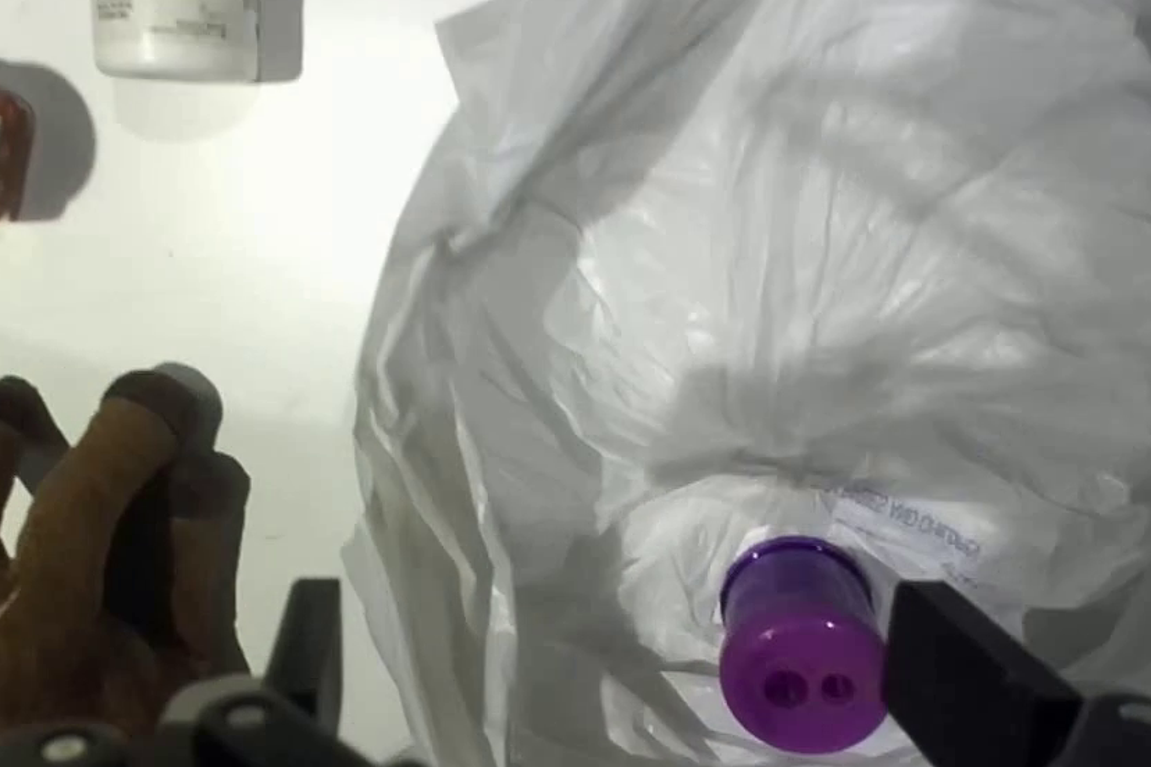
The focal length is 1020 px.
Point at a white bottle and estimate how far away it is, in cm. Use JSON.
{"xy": [177, 28], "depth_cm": 27.3}
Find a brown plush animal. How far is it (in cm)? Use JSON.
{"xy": [41, 657], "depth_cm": 30.3}
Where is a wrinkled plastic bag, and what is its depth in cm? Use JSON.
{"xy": [838, 285], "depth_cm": 28.8}
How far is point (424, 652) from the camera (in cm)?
26.3
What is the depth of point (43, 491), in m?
0.315
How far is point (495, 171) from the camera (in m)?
0.226
